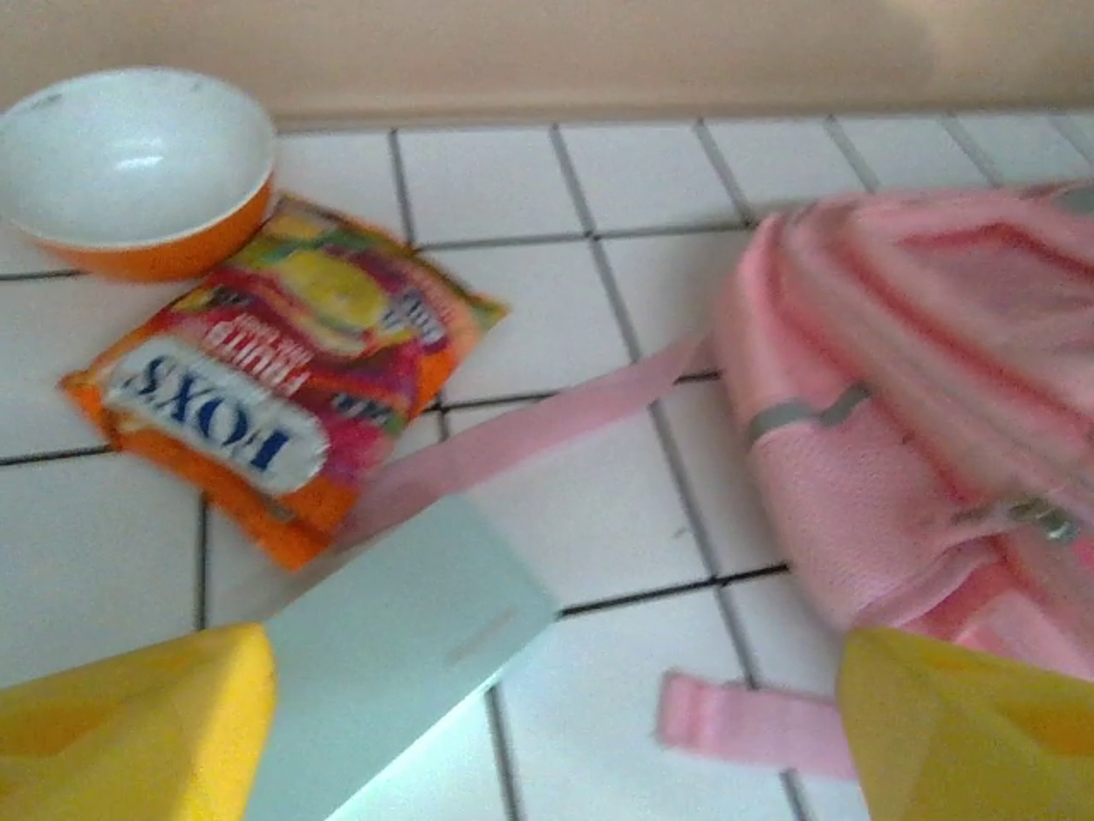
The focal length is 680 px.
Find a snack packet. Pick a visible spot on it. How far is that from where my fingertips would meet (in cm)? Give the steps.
Where the fingertips would meet: at (554, 660), depth ≈ 9.4 cm
Snack packet: at (276, 383), depth ≈ 26.7 cm
Ahead = object depth - fingertip depth = 26.7 - 9.4 = 17.3 cm
Right of the fingertips ≈ -10.7 cm
Down from the fingertips ≈ -4.6 cm
Distance = √(ahead² + right² + down²) = √(17.3² + (-10.7)² + (-4.6)²) = 20.9 cm
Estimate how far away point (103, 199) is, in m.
0.304
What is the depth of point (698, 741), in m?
0.246
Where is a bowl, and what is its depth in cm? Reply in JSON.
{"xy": [139, 170], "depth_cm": 31.6}
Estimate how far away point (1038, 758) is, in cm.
6.0
